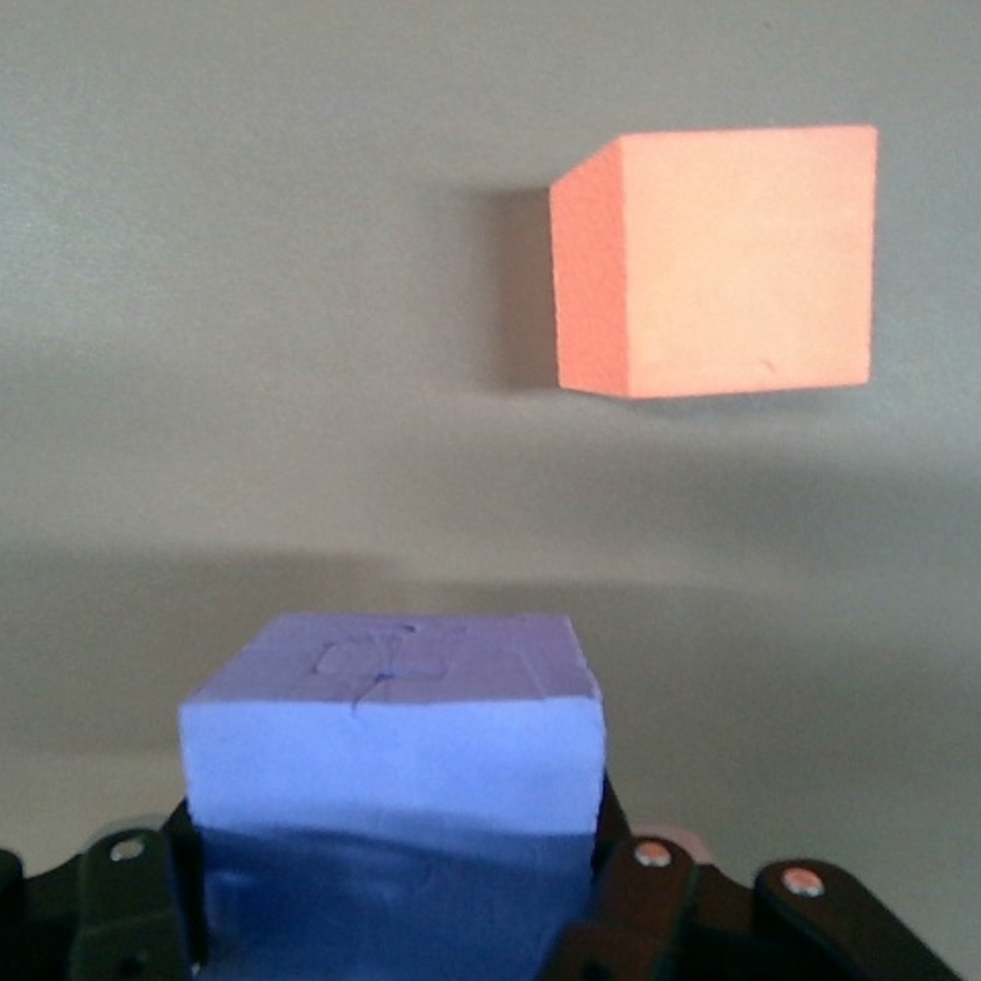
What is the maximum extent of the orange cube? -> 8.1 cm
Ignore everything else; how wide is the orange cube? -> 5.7 cm
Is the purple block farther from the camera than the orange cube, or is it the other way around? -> the orange cube
